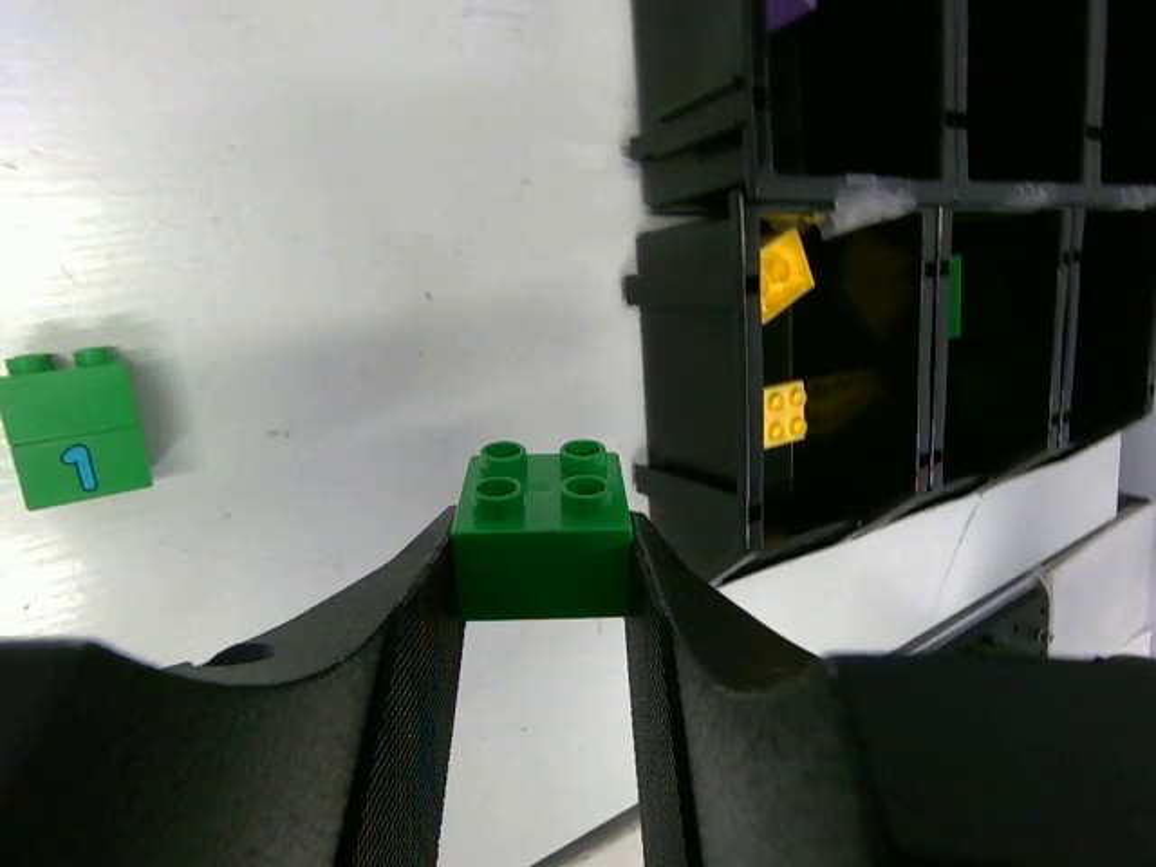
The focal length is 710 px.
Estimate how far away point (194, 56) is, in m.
0.226
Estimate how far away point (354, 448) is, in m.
0.271
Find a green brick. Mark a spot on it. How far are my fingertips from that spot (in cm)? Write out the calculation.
Where the fingertips would meet: pixel (547, 522), depth ≈ 14.9 cm
Green brick: pixel (542, 512), depth ≈ 13.1 cm
Ahead = object depth - fingertip depth = 13.1 - 14.9 = -1.8 cm
Right of the fingertips ≈ 0.0 cm
Down from the fingertips ≈ -0.4 cm
Total distance = √(ahead² + right² + down²) = √((-1.8)² + 0.0² + (-0.4)²) = 1.8 cm
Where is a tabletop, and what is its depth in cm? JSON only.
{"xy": [326, 217], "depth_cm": 25.4}
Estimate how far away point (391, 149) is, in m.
0.262
